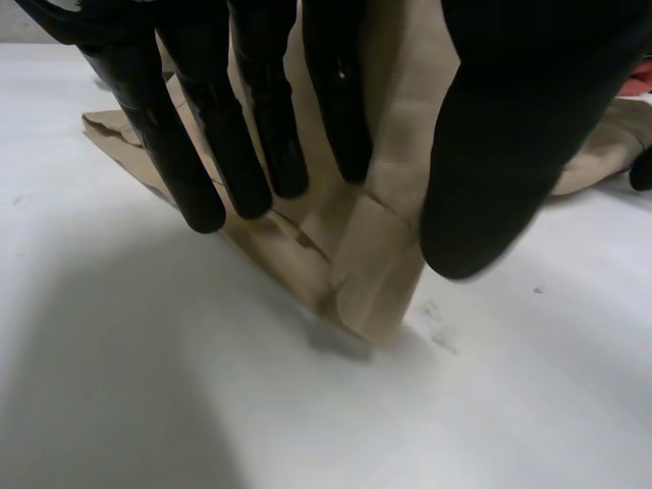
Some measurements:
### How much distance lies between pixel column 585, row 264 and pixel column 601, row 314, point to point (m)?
About 0.049 metres.

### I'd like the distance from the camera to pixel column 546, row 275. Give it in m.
About 0.257 metres.

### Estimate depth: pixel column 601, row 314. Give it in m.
About 0.238 metres.

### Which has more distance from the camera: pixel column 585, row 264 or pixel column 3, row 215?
Pixel column 585, row 264.

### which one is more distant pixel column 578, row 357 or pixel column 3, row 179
Pixel column 3, row 179.

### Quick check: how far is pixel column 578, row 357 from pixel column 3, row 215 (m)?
About 0.323 metres.

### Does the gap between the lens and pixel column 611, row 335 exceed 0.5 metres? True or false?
False.

